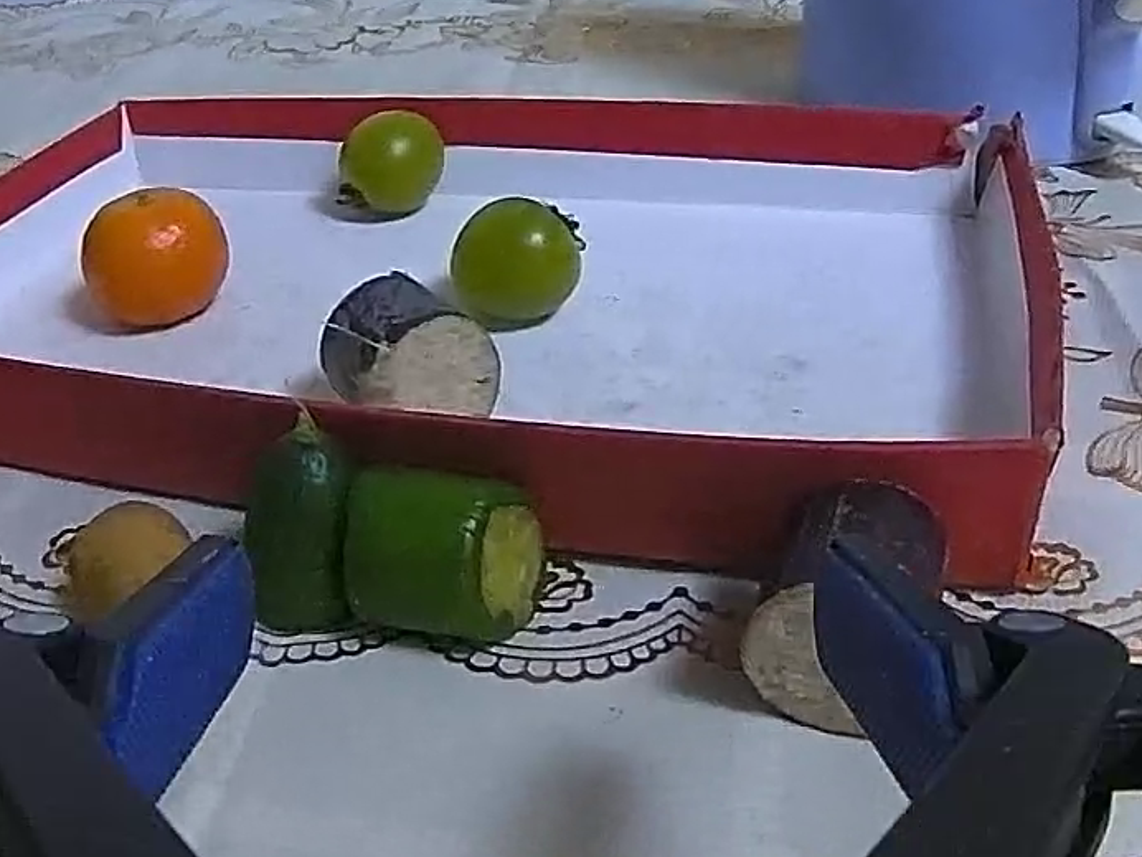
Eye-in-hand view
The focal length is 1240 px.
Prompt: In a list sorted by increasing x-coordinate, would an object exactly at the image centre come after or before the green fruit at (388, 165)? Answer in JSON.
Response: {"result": "after"}

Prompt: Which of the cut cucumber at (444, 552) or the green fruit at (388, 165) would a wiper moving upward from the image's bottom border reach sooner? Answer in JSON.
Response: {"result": "the cut cucumber"}

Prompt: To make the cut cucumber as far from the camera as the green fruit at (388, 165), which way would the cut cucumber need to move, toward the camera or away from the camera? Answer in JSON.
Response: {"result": "away from the camera"}

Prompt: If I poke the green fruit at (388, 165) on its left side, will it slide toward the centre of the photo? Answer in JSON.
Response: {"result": "yes"}

